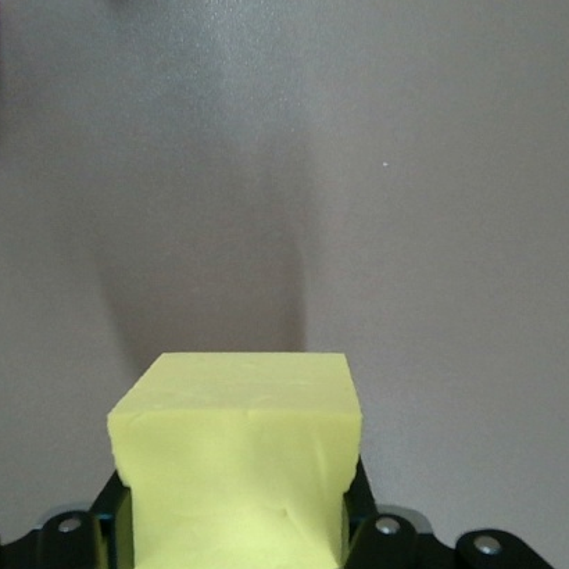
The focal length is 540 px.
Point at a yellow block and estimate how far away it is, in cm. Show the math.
Pixel: (236, 446)
Opposite edges: (131, 486), (347, 486)
Size in pixels = 347 − 131 = 216 px
Actual size ≈ 5.5 cm
Distance = focal length × actual size ÷ size in pixels = 540 × 5.5 ÷ 216 = 13.8 cm
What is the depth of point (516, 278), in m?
0.230
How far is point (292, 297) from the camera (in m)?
0.225
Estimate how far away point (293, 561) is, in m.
0.140
